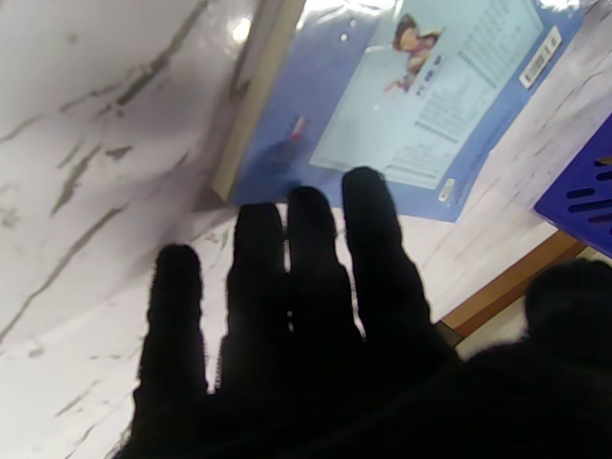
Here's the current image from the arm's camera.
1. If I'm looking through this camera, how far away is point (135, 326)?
15.2 cm.
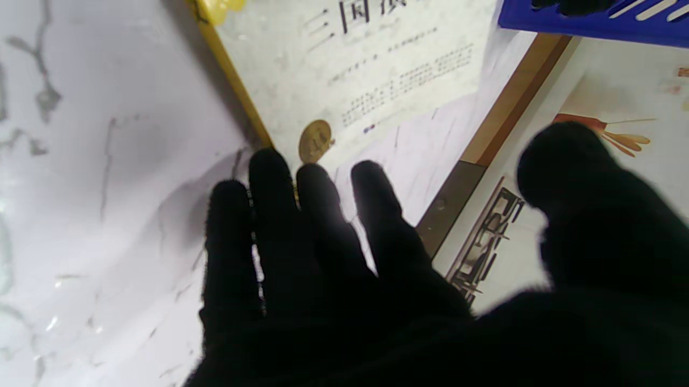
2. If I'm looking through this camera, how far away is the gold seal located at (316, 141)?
16.8 cm.
